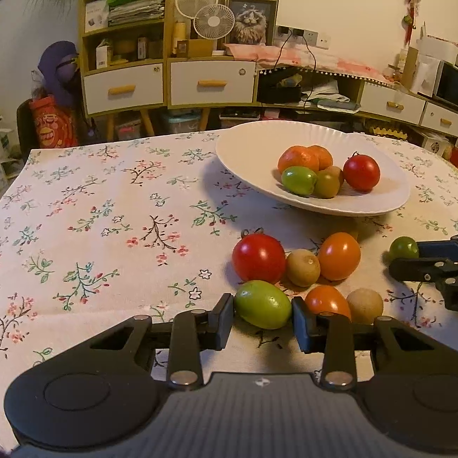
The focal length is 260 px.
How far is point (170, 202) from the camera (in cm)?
23.9
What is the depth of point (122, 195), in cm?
24.1
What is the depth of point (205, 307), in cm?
16.6
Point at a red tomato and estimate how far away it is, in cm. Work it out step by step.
Pixel: (258, 258)
Opposite edges: (231, 255), (286, 259)
Size in the image = √((286 - 231)² + (259 - 255)²) = 55 px
Real size ≈ 3.7 cm
Depth = focal length · real size / size in the image = 260 · 3.7 / 55 = 17.5 cm
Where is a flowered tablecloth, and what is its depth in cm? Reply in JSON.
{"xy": [94, 218], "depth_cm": 21.7}
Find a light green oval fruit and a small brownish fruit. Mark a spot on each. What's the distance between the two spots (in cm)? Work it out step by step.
Light green oval fruit: at (263, 304), depth ≈ 14.1 cm
Small brownish fruit: at (302, 267), depth ≈ 17.7 cm
Gap across the image ≈ 3.2 cm
Depth gap = 17.7 - 14.1 = 3.6 cm
Straight-line distance = √(gap across the image² + depth gap²) = √(3.2² + 3.6²) = 4.8 cm
